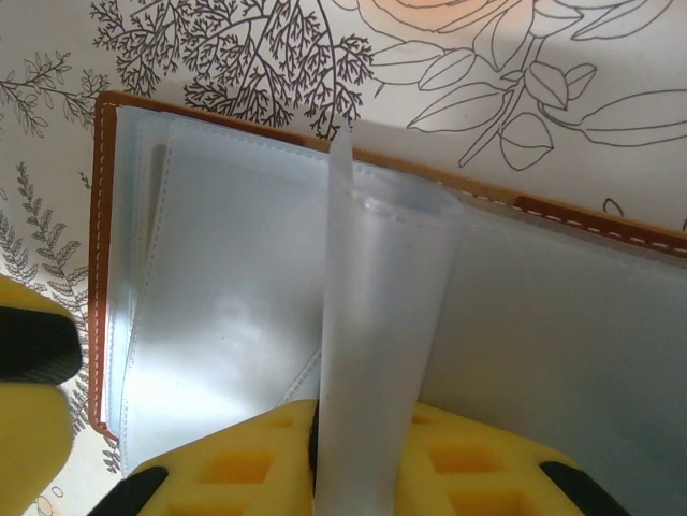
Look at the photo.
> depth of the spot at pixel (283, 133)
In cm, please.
Roughly 9.3 cm.
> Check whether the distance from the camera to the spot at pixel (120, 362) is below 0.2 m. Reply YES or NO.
YES.
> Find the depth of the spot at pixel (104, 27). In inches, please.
Roughly 4.3 in.
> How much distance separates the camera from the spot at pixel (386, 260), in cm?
Roughly 7.4 cm.
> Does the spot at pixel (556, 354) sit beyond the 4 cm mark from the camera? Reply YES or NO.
YES.
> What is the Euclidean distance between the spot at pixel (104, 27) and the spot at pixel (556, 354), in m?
Roughly 0.132 m.
